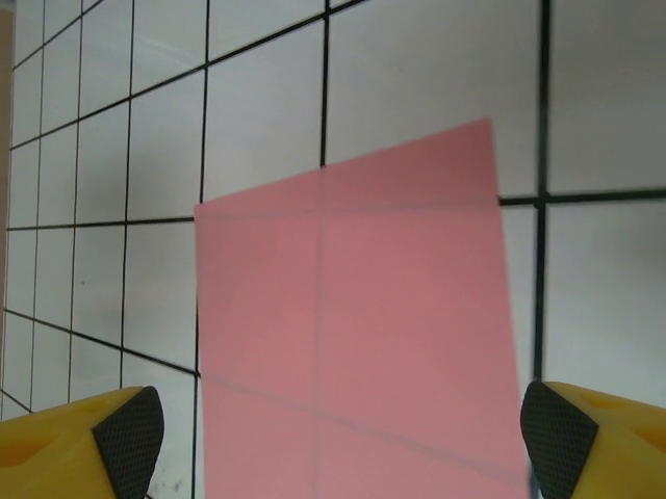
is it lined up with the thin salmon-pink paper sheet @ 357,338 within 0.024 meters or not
no

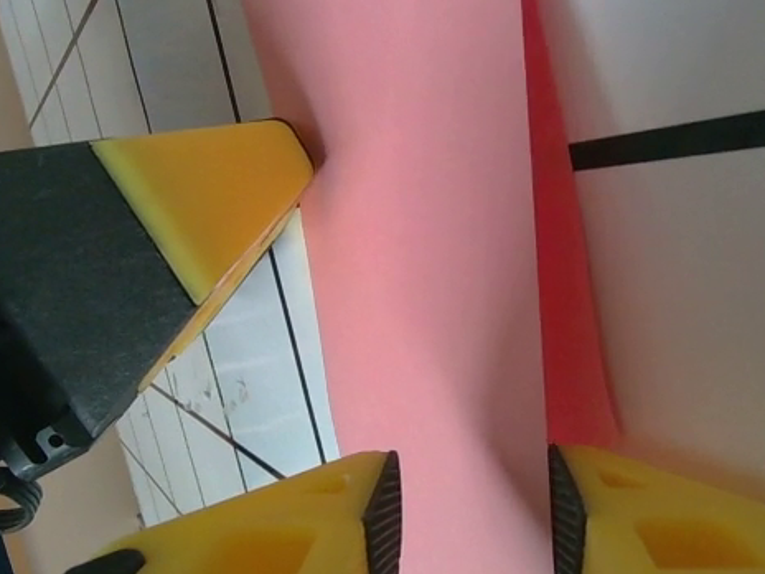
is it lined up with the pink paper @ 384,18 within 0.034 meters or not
no

